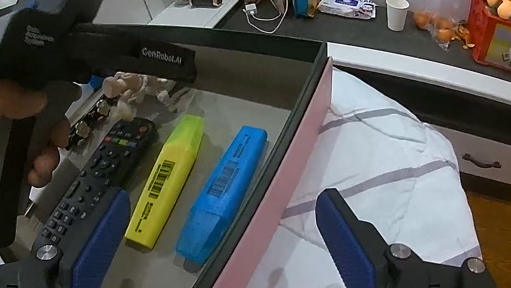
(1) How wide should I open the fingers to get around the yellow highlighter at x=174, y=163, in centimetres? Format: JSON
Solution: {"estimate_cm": 2.4}
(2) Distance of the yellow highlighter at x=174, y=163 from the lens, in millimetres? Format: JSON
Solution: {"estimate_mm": 199}
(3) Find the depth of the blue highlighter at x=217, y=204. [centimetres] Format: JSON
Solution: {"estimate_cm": 17.1}
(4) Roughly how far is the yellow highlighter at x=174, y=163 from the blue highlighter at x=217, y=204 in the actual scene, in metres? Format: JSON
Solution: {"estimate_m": 0.046}
